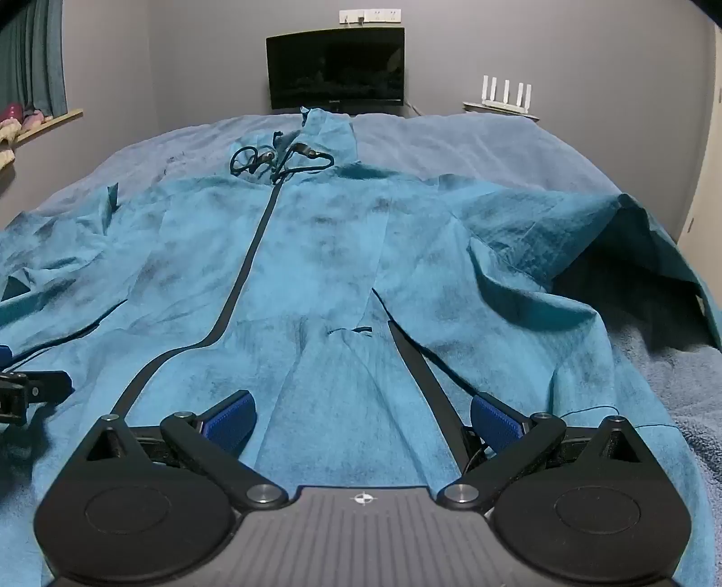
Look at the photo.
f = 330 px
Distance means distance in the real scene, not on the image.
1. What's the distance between the spot at pixel 440,230 and the spot at pixel 538,359?
Approximately 0.22 m
2. What's the distance between the spot at pixel 213,58 and the spot at pixel 580,109?
Approximately 2.29 m
3. What's the distance between the spot at pixel 200,236 and the spot at pixel 170,79?
Approximately 2.27 m
